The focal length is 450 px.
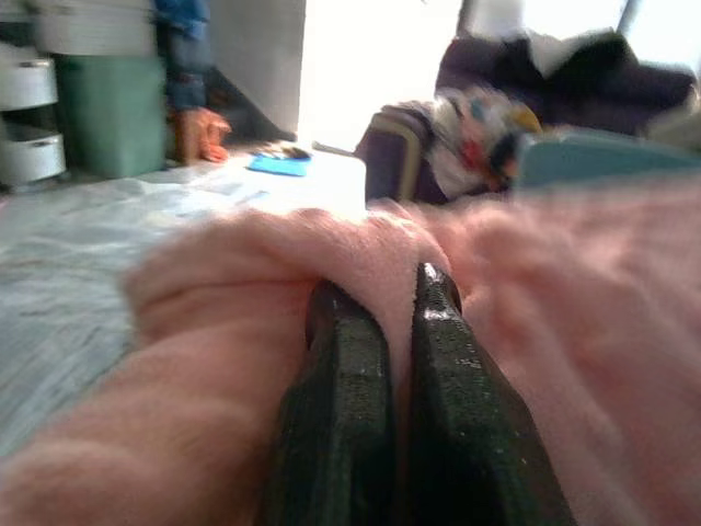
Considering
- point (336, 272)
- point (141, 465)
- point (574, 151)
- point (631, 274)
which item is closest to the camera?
point (141, 465)

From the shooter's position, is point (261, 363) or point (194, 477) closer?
point (194, 477)

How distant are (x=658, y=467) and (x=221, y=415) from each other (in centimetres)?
7.1

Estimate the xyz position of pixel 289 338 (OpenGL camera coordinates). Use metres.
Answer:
(-0.013, -0.015, -0.092)

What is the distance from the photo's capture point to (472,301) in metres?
0.108

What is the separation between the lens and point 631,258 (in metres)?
0.117

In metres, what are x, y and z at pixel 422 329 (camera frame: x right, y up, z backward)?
(0.011, -0.010, -0.070)

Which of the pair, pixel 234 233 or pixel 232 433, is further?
pixel 234 233

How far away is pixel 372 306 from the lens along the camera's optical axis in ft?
0.246

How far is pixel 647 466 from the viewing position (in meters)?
0.073

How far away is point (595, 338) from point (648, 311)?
0.54 inches

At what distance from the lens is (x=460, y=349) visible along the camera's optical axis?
6.5 cm

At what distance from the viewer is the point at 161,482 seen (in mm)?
62

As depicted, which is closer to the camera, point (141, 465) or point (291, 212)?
point (141, 465)

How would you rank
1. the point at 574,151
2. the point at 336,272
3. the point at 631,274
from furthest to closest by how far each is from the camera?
the point at 574,151 → the point at 631,274 → the point at 336,272

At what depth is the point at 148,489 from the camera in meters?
0.061

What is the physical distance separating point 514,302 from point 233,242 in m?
0.067

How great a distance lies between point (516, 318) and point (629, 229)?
0.205ft

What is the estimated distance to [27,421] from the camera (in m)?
0.903

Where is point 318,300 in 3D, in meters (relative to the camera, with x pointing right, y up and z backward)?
(-0.007, -0.007, -0.083)

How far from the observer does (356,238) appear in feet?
0.287

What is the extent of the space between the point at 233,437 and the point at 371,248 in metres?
0.040
